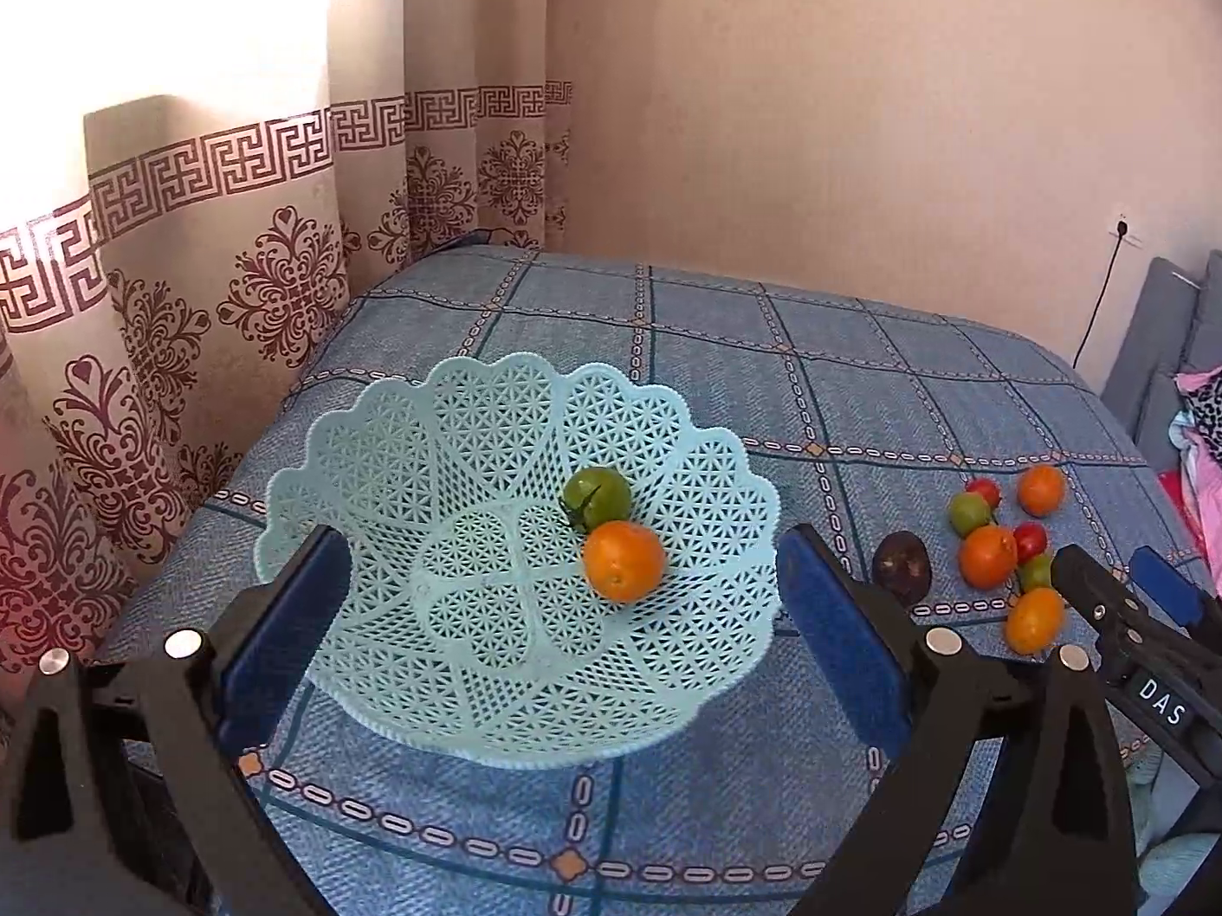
Q1. check: width of the orange at (624, 558) < 6.7 centimeters?
A) Yes
B) No
A1. A

Q2. Depth estimate for the blue checked cloth, please.
A) 35.6 centimeters
B) 56.8 centimeters
C) 90.5 centimeters
D) 144.2 centimeters
A2. A

Q3. Give me the depth of the dark brown round fruit.
A) 10.4 centimeters
B) 97.6 centimeters
C) 21.9 centimeters
D) 46.2 centimeters
A3. C

Q4. Which of these two is further from the camera: the green tomato at (596, 496), the orange at (624, 558)?
A) the green tomato
B) the orange
A4. A

